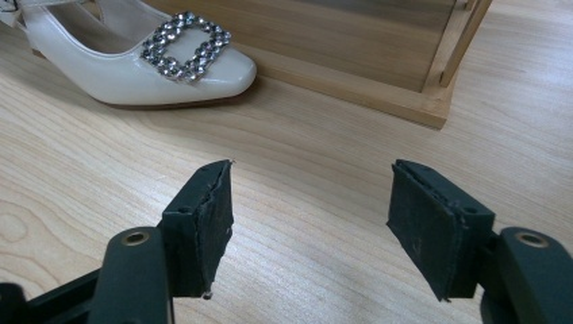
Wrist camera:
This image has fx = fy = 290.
Operator: Does the rhinestone buckle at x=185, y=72 need moving right or left to be centred horizontally in the frame? Return JSON.
Robot: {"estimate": "right"}
Operator: Is the width of the rhinestone buckle larger than 20 millimeters? Return JSON.
Robot: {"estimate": true}
Operator: How far should the shoe at x=112, y=60 move left/right, up/down and forward/back, in the camera's frame, to reach where the rhinestone buckle at x=185, y=72 is? In mm, please. Use signs: + is right and up and forward. Return JSON.
Robot: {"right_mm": 46, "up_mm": -8, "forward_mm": -1}
